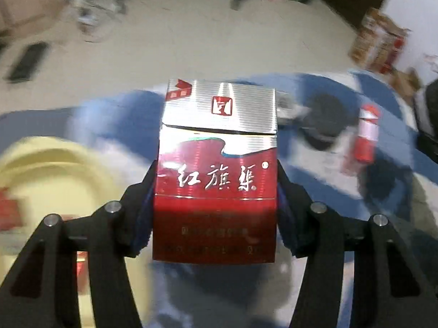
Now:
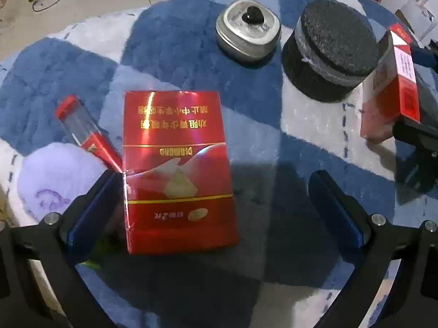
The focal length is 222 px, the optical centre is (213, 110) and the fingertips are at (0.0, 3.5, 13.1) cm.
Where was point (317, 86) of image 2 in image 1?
[313, 140]
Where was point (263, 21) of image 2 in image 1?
[287, 106]
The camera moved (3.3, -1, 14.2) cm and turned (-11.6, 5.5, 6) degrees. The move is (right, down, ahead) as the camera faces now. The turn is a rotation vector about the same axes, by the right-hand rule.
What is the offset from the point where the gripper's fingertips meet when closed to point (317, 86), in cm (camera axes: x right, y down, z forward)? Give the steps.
In image 1: (313, 140)
Lens distortion: too large to triangulate
Estimated depth ≈ 14.4 cm
Right of the camera ≈ 7.4 cm
Down from the camera ≈ -1.7 cm
From the fingertips = (right, down, depth) − fingertips = (7.4, -1.7, 14.4) − (0.0, 3.5, 13.1) = (7.4, -5.2, 1.3) cm
Between the fingers? no
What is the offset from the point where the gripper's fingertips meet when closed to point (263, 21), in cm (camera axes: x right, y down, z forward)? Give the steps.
In image 1: (287, 106)
Lens distortion: too large to triangulate
Estimated depth ≈ 14.6 cm
Right of the camera ≈ 3.6 cm
Down from the camera ≈ -6.3 cm
From the fingertips = (right, down, depth) − fingertips = (3.6, -6.3, 14.6) − (0.0, 3.5, 13.1) = (3.6, -9.8, 1.5) cm
Between the fingers? no
